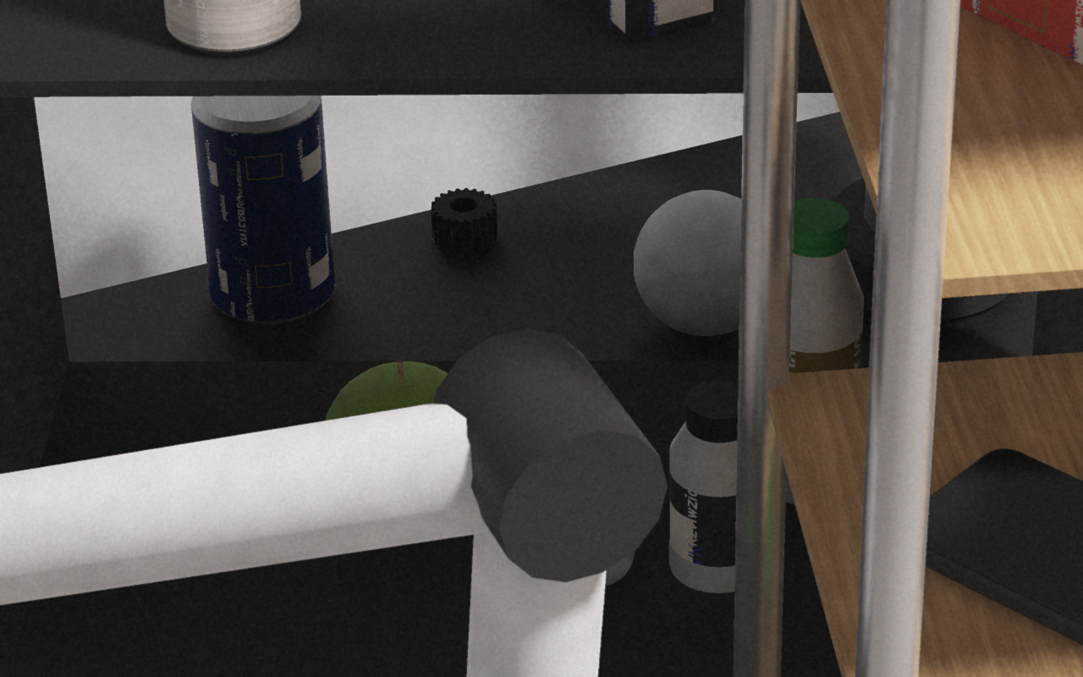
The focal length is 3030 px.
The actual distance between the surface at (927, 209) and the ball at (692, 262) is close to 67 centimetres.
The actual distance between the can at (265, 205) and the gear at (464, 221) is close to 13 centimetres.
The actual distance between the surface at (590, 156) and the bottle at (705, 489) is close to 49 centimetres.
The actual distance between the surface at (692, 566) and the surface at (4, 352) is close to 33 centimetres.
The actual distance between the surface at (336, 394) and the surface at (37, 329) is close to 15 centimetres.
The scene depth at the surface at (269, 72) is 117 centimetres.
